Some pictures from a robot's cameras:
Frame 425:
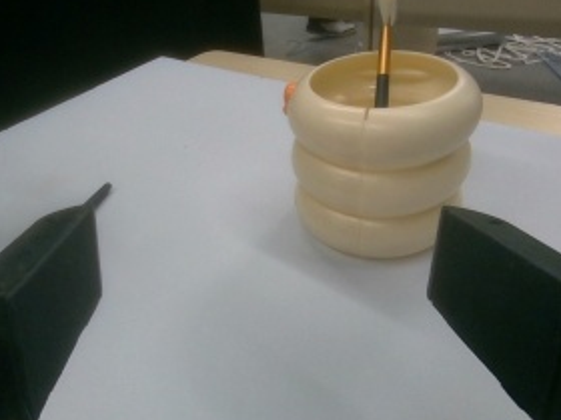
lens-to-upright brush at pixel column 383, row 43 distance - 27.3cm
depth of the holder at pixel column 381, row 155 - 22.2cm
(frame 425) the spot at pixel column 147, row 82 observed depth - 54.1cm
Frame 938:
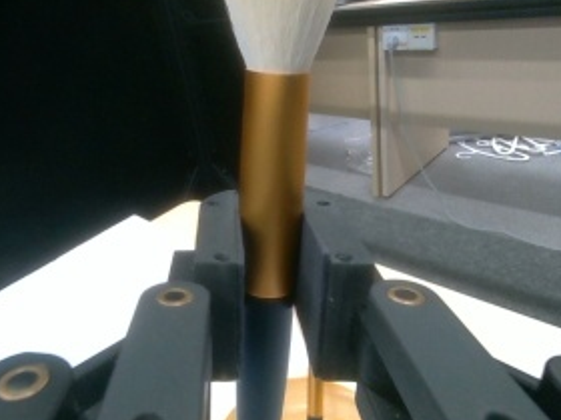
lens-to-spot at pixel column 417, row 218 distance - 170.8cm
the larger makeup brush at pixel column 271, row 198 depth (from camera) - 9.3cm
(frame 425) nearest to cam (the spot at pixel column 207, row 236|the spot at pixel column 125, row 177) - the spot at pixel column 207, row 236
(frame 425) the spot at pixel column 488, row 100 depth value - 47.1cm
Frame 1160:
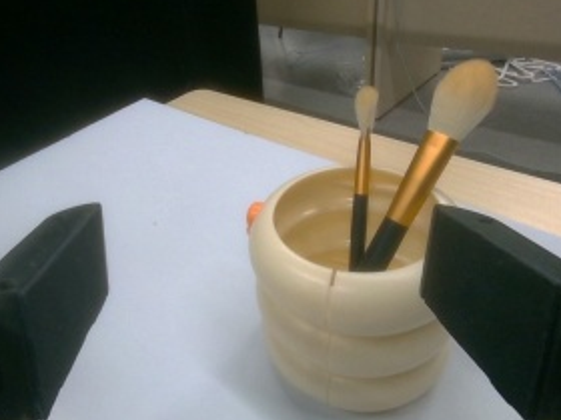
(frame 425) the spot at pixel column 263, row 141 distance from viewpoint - 40.3cm
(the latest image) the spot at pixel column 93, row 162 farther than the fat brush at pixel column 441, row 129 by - 24.7cm
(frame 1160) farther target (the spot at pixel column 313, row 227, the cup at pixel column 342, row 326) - the spot at pixel column 313, row 227
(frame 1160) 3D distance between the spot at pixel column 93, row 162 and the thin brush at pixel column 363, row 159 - 33.5cm
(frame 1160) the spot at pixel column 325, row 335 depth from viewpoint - 19.9cm
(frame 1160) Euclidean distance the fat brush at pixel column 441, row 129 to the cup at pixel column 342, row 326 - 10.1cm
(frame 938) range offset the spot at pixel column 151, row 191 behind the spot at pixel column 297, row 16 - 130.9cm
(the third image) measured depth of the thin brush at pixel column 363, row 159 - 23.4cm
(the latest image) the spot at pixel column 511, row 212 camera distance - 38.5cm
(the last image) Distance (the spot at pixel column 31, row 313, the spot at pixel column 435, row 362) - 20.8cm
